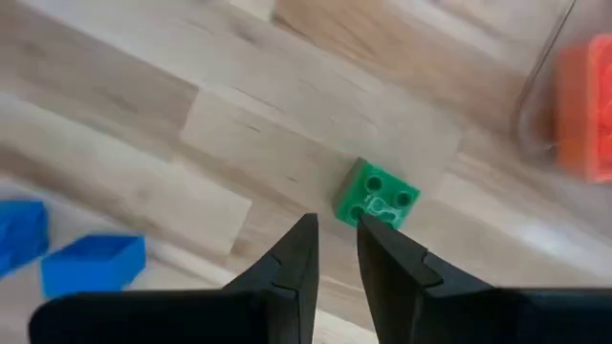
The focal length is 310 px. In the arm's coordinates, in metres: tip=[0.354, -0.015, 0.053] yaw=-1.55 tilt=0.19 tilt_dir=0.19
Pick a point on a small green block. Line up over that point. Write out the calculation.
Small green block: pixel (377, 195)
Where the gripper would land: (334, 184)
Gap right in the image ≈ 0.021 m
Gap up in the image ≈ -0.001 m
Image right, in the arm's axes = (cos(yaw), sin(yaw)) = (cos(-1.55), sin(-1.55)) = (0.021, -1.000)
Image up, in the arm's axes = (-sin(yaw), cos(yaw)) = (1.000, 0.021)
Move = gap right × image right + gap up × image up = 0.021 × (0.021, -1.000) + (-0.001) × (1.000, 0.021) = (-0.001, -0.021) m
Goal = tip + move = (0.354, -0.015) + (-0.001, -0.021) = (0.353, -0.036) m
Distance to move = √((-0.001)² + (-0.021)²) = 0.021 m
Lined up before moving (within 0.02 m)? 0.021 ≥ 0.02, so no
